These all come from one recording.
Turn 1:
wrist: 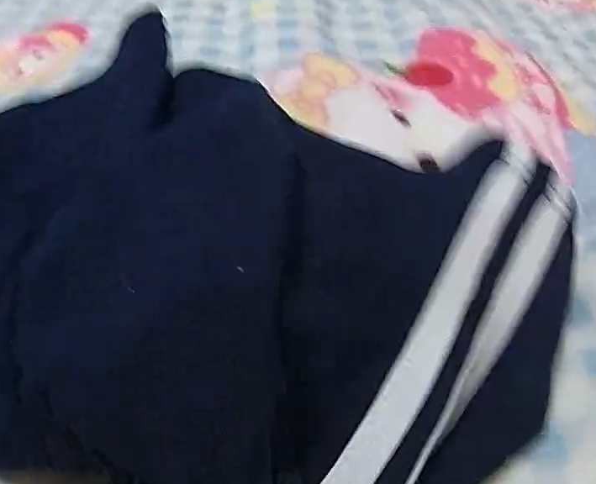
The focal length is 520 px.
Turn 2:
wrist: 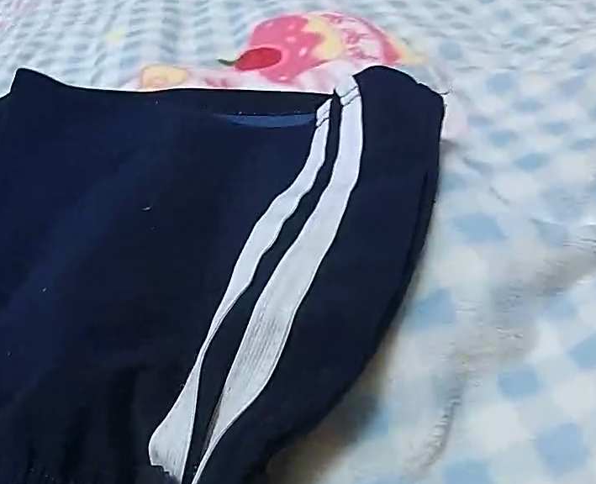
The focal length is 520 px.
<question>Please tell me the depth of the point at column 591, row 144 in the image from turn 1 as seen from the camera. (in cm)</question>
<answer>25.5 centimetres</answer>
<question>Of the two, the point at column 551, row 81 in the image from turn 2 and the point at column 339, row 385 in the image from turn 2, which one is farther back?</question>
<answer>The point at column 551, row 81 in the image from turn 2</answer>
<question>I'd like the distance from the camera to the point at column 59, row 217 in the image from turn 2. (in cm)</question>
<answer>20.4 centimetres</answer>
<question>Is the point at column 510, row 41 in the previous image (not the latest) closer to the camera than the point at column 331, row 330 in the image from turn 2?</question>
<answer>Nope</answer>
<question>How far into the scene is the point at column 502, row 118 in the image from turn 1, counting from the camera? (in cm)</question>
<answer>27.2 centimetres</answer>
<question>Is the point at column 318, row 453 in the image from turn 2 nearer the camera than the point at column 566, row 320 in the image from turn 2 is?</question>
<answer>Yep</answer>
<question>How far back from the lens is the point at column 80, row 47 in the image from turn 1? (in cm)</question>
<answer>34.0 centimetres</answer>
